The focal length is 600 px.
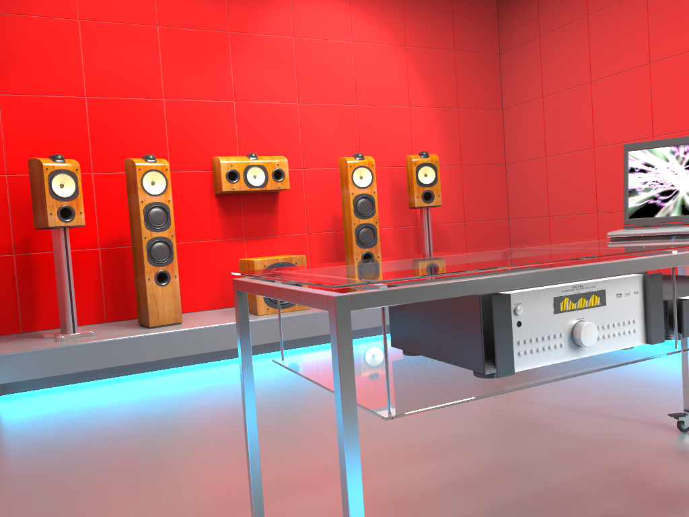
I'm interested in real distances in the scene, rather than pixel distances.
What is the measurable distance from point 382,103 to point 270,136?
103cm

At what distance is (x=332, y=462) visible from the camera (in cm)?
198

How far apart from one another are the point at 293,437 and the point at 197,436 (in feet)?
1.28

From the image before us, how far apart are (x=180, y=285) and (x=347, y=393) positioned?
139 inches

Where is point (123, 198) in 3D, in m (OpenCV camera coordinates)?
(-1.50, -0.40, 4.04)

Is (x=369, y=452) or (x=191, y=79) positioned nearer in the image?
(x=369, y=452)

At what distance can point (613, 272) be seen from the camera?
1.10 metres

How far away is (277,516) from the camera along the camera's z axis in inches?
64.1

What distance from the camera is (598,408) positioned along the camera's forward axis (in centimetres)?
234

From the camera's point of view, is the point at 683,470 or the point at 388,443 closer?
the point at 683,470

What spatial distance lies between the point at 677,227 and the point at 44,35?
3.81 m

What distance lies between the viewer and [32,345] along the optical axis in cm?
329

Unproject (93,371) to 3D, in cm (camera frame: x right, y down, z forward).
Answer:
(-144, 65, 343)

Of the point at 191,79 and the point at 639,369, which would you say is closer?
the point at 639,369

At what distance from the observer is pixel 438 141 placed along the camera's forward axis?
16.9ft

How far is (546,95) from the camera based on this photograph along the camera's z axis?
4956mm

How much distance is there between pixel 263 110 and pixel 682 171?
3.24 m

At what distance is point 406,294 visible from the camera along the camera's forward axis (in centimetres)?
91

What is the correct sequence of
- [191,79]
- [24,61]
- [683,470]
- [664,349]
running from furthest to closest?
[191,79]
[24,61]
[683,470]
[664,349]

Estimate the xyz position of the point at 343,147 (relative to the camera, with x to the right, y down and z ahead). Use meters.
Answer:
(-0.01, -0.88, 4.74)

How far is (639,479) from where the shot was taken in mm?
1700

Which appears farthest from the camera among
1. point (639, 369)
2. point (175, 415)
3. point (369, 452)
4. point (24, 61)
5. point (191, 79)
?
point (191, 79)

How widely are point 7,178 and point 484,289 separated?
3.67m
